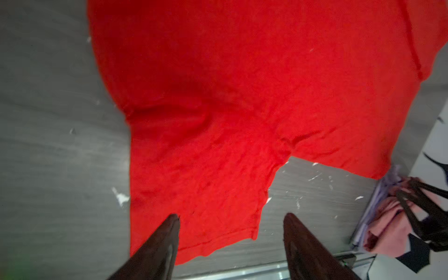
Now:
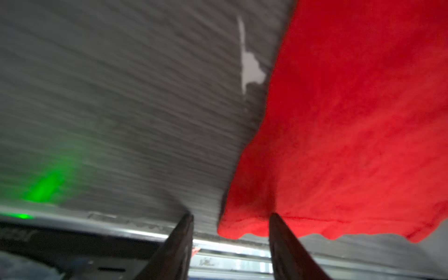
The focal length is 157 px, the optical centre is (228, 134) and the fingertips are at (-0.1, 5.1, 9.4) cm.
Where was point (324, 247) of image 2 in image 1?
[215, 264]
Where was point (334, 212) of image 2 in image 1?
[197, 239]
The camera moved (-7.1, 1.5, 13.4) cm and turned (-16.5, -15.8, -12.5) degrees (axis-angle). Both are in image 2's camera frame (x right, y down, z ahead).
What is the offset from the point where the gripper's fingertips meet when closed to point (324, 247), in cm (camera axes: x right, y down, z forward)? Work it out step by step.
Same point in image 1: (215, 264)
Lens distortion: small
Corrected for the turn = (215, 264) rotated by (16.5, 15.8, 12.5) degrees = (238, 200)
Shift in x = 238 - 324 = -86 px
Pixels from centre = 238 - 228 = 10 px
Depth = (focal length * move right - pixels from centre * move ahead) / shift = (157 * (-7.1) - 10 * 13.4) / (-86) = (-1114.7 - 134) / (-86) = -1248.7 / (-86) = 14.5 cm
Right of the camera ≈ 8.9 cm
Down from the camera ≈ 9.8 cm
From the fingertips = (right, down, depth) - fingertips = (8.9, 9.8, 14.5) - (-0.1, 5.1, 9.4) = (9.0, 4.7, 5.1) cm
Between the fingers? no
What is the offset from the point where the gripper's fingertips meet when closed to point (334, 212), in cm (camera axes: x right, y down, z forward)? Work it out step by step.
Same point in image 1: (197, 239)
Lens distortion: small
Corrected for the turn = (197, 239) rotated by (16.5, 15.8, 12.5) degrees = (228, 178)
Shift in x = 228 - 334 = -106 px
Pixels from centre = 228 - 228 = 0 px
Depth = (focal length * move right - pixels from centre * move ahead) / shift = (157 * (-7.1) - 0 * 13.4) / (-106) = (-1114.7 - 0) / (-106) = -1114.7 / (-106) = 10.5 cm
Right of the camera ≈ 7.1 cm
Down from the camera ≈ 4.9 cm
From the fingertips = (right, down, depth) - fingertips = (7.1, 4.9, 10.5) - (-0.1, 5.1, 9.4) = (7.2, -0.2, 1.1) cm
Between the fingers? no
